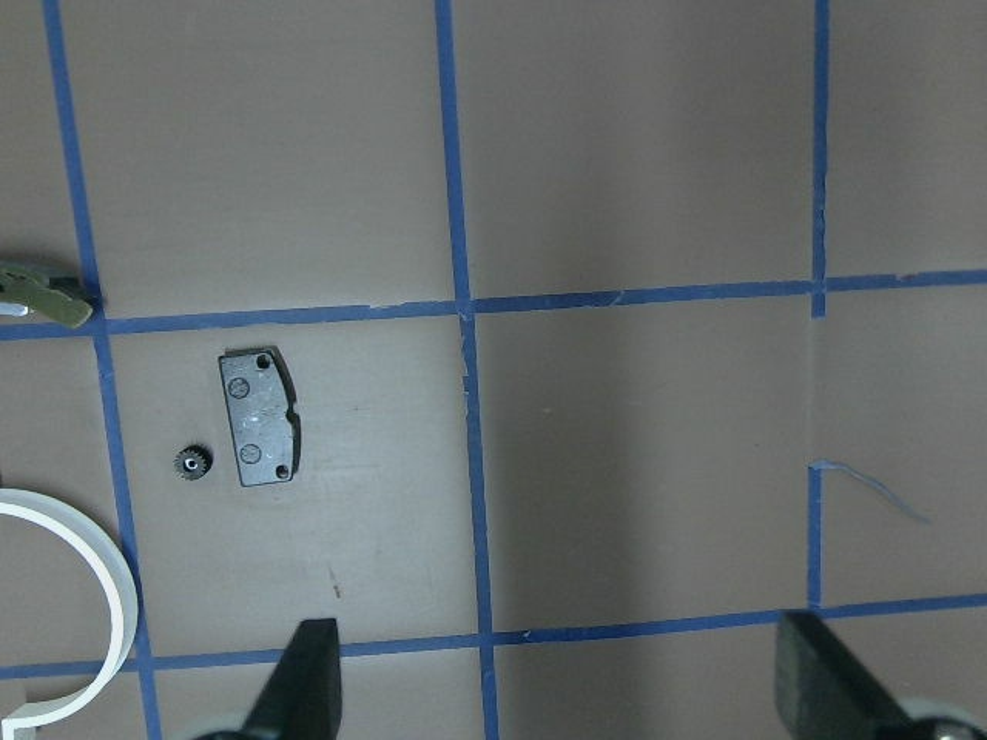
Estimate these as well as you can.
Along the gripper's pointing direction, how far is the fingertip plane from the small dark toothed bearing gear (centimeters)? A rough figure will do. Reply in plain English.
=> It's 31 centimeters.
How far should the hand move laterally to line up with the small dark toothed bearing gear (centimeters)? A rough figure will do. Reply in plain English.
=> Something like 22 centimeters to the left.
